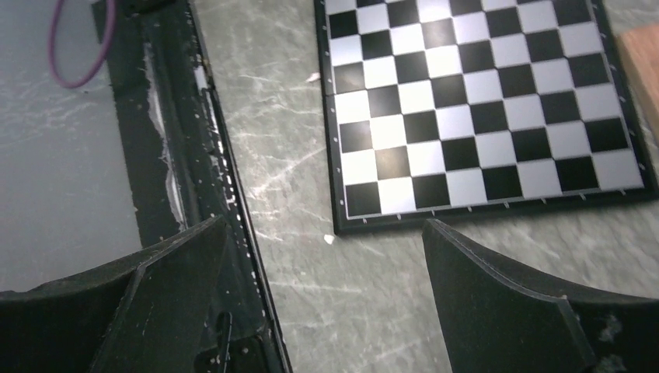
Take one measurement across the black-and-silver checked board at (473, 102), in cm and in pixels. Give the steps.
Physical size ≈ 27.6 cm
Edge pixels: (326, 116), (627, 88)
Apparent size = √((627 − 326)² + (116 − 88)²) = 302 px
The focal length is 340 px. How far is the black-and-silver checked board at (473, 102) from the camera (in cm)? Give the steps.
Depth = focal length × physical size ÷ apparent size = 340 × 27.6 ÷ 302 = 31.1 cm
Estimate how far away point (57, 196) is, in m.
0.395
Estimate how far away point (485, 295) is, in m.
0.086
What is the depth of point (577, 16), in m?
0.319
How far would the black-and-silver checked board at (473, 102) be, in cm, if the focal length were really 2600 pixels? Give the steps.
Depth = focal length × physical size ÷ apparent size = 2600 × 27.6 ÷ 302 = 237.6 cm
